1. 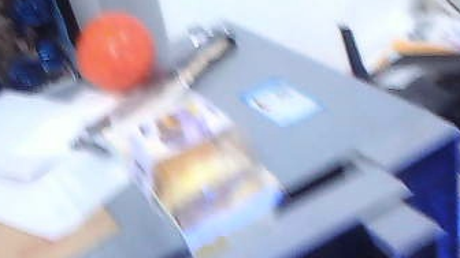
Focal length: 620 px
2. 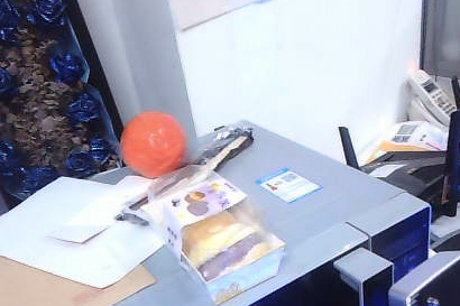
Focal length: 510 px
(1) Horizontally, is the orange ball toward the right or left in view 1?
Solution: Left
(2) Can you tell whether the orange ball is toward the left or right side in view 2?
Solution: Left
